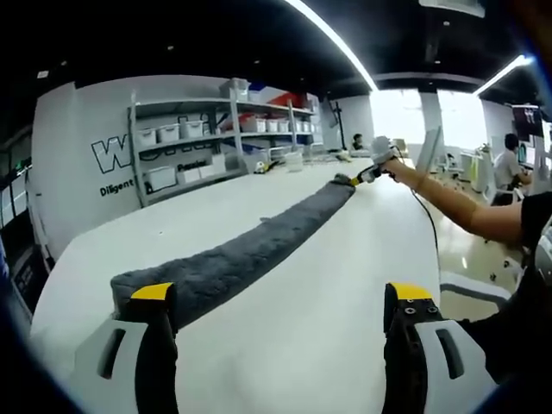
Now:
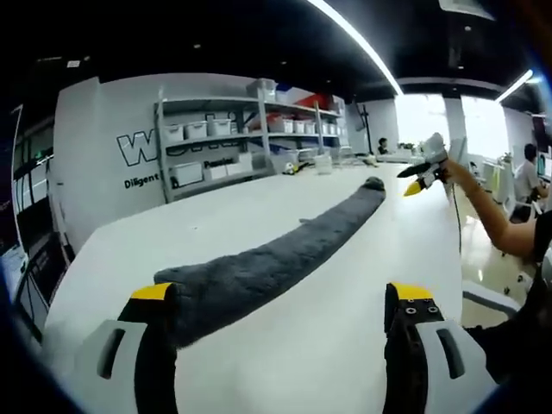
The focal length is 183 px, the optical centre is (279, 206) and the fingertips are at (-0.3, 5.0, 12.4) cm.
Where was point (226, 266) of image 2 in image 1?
[176, 269]
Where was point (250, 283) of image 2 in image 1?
[199, 287]
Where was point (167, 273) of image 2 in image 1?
[120, 278]
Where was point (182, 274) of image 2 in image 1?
[133, 278]
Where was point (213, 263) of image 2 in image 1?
[163, 267]
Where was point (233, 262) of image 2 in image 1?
[184, 265]
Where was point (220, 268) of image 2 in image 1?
[170, 272]
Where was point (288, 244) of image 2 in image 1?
[241, 245]
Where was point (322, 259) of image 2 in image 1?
[277, 258]
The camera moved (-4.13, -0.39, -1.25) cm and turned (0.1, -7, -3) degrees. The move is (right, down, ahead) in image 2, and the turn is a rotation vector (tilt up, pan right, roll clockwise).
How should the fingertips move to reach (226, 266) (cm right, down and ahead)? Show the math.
Match in image 1: (176, 269)
Lens distortion: too large to triangulate
Estimated depth: about 23.6 cm
Right of the camera: about -7.3 cm
Down from the camera: about 8.2 cm
From the fingertips = (right, down, depth) - fingertips = (-7.3, 8.2, 23.6) - (-0.3, 5.0, 12.4) = (-7.0, 3.2, 11.2) cm
Between the fingers? no
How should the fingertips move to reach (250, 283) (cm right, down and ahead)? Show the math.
Match in image 1: (199, 287)
Lens distortion: too large to triangulate
Estimated depth: about 21.0 cm
Right of the camera: about -3.5 cm
Down from the camera: about 9.5 cm
From the fingertips = (right, down, depth) - fingertips = (-3.5, 9.5, 21.0) - (-0.3, 5.0, 12.4) = (-3.2, 4.5, 8.6) cm
Between the fingers? no
